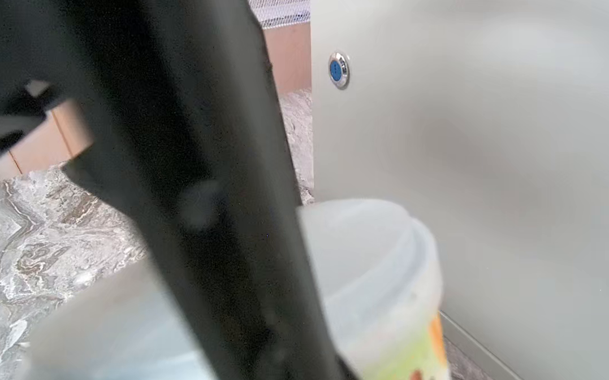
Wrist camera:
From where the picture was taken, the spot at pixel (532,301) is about 23.2 cm away.
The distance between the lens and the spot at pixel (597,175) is 18.2 cm.
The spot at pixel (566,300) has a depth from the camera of 21.3 cm.
